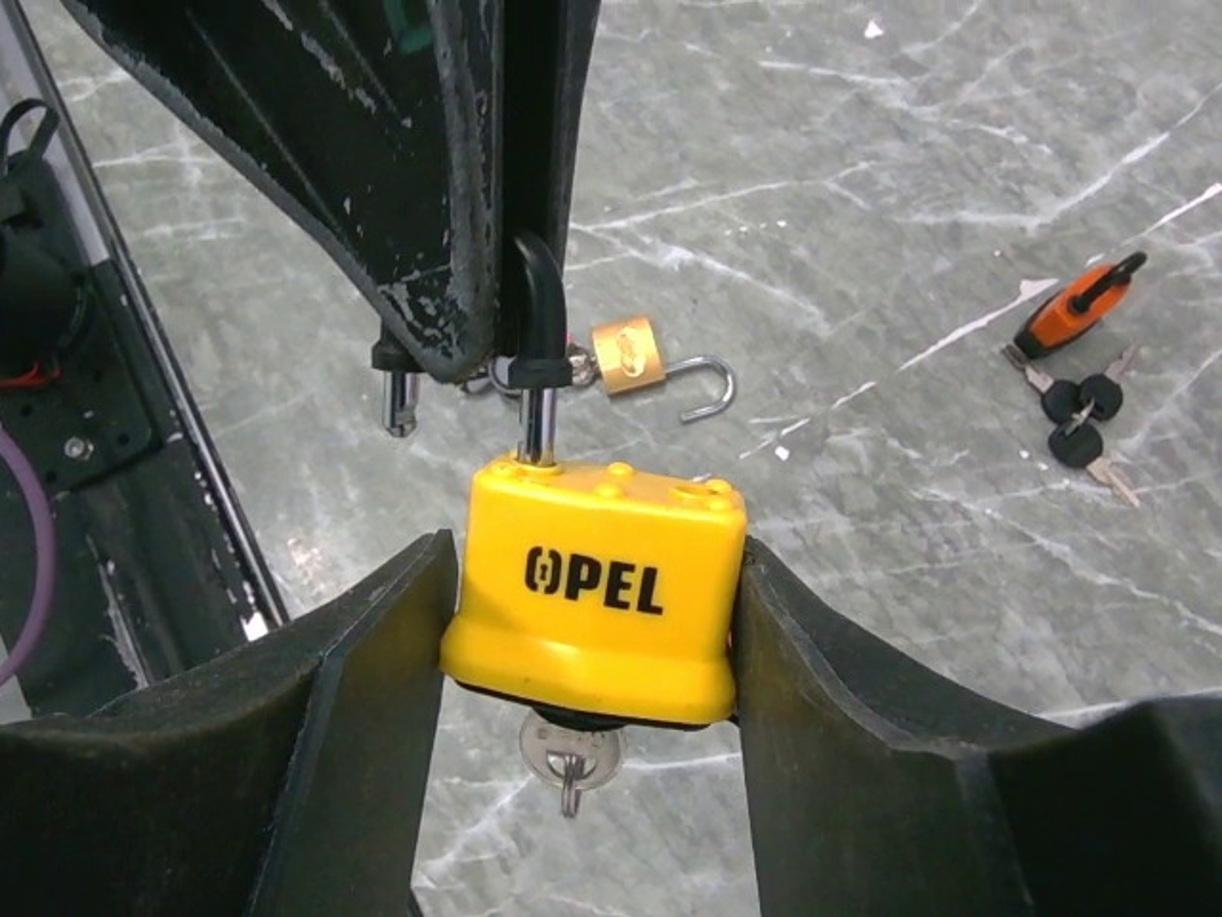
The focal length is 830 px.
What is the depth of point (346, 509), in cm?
42.1
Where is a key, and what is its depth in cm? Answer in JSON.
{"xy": [1098, 390], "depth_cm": 41.2}
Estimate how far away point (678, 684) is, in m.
0.127
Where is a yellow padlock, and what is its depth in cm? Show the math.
Location: (587, 631)
Endpoints: (464, 563), (729, 610)
Size in pixels = sqrt((729 - 464)^2 + (610 - 563)^2) = 269 px
Actual size: about 4.2 cm
Depth = focal length * actual size / size in pixels = 830 * 4.2 / 269 = 13.0 cm
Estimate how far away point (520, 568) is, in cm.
12.9
